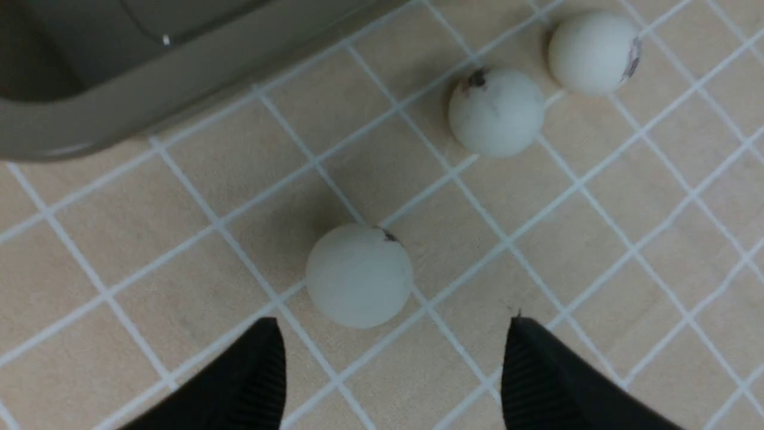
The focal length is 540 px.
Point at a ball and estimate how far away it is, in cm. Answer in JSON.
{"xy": [375, 287], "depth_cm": 19.2}
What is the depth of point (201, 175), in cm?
21.8
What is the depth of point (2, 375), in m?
0.180
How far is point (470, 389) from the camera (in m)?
0.224
